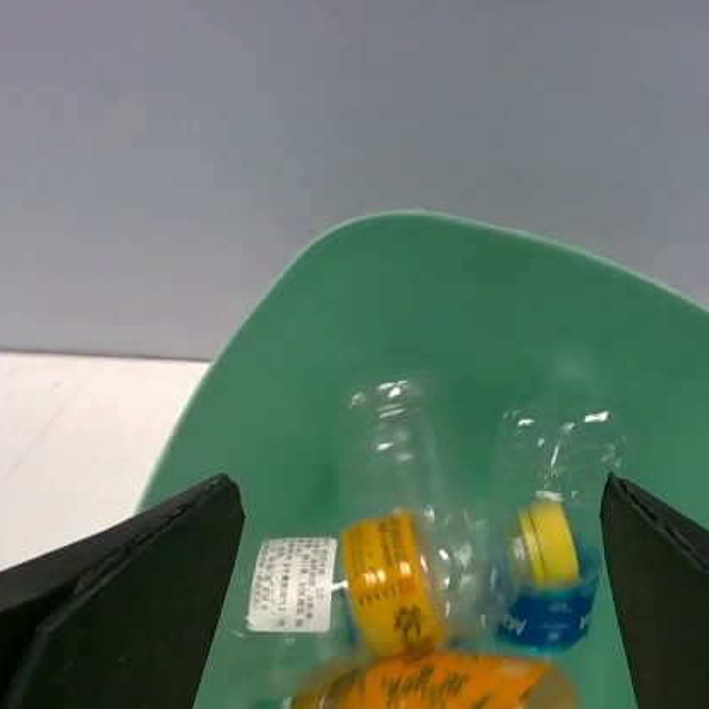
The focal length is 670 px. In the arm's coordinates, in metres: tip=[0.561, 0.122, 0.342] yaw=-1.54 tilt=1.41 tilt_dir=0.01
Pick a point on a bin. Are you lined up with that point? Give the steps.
Bin: at (706, 392)
Going straight down, the gripper lands at: (395, 619)
Error right in the picture ≈ 0.124 m
Error up in the picture ≈ 0.090 m
Picture right, in the arm's axes = (cos(yaw), sin(yaw)) = (cos(-1.54), sin(-1.54)) = (0.031, -1.000)
Picture up, in the arm's axes = (-sin(yaw), cos(yaw)) = (1.000, 0.031)
Move = error right × picture right + error up × picture up = 0.124 × (0.031, -1.000) + 0.090 × (1.000, 0.031) = (0.094, -0.121) m
Goal = tip + move = (0.561, 0.122) + (0.094, -0.121) = (0.655, 0.001) m
Length of the move = √(0.094² + (-0.121)²) = 0.153 m
Lined up (within 0.02 m)? 0.153 ≥ 0.02, so no
